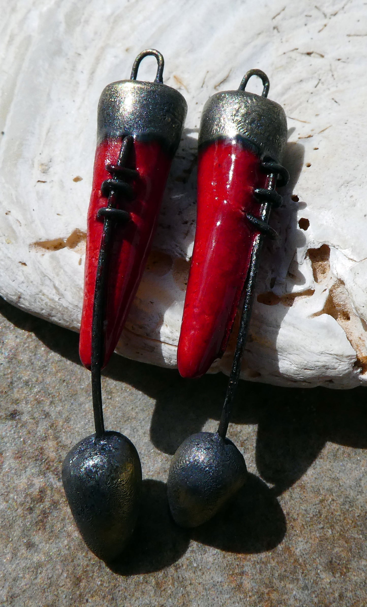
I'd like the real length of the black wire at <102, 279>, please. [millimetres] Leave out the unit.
37

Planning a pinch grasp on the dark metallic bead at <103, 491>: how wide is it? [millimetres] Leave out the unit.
9

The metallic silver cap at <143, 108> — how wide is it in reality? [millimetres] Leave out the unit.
11

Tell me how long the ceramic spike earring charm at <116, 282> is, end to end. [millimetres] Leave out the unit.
65

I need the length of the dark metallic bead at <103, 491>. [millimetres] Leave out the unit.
15

